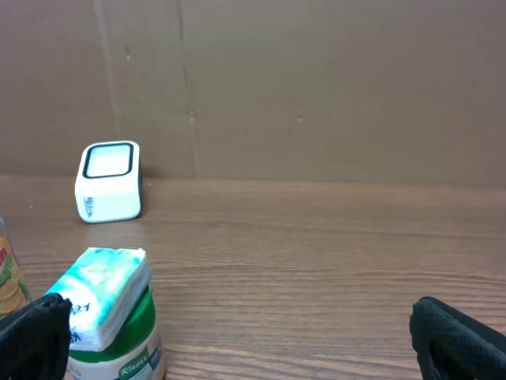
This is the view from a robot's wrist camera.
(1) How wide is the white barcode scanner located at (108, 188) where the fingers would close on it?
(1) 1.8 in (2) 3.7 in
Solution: (2) 3.7 in
